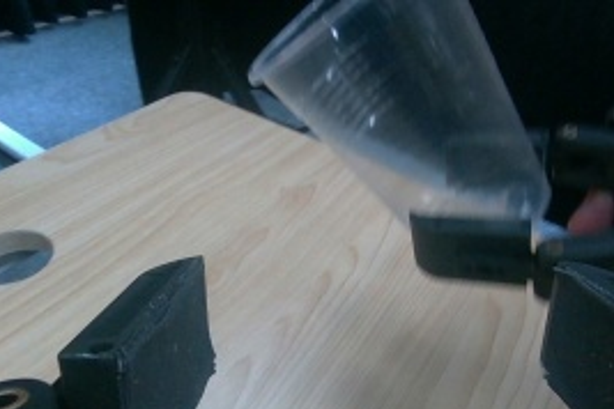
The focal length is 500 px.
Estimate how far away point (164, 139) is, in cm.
41.9
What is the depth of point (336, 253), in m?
0.343
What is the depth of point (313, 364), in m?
0.275
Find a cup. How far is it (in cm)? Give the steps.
Pixel: (375, 65)
Edge pixels: (360, 178), (485, 43)
Size in the image = sqrt((485 - 360)^2 + (178 - 43)^2) = 184 px
Actual size: about 5.3 cm
Depth = focal length * actual size / size in the image = 500 * 5.3 / 184 = 14.4 cm
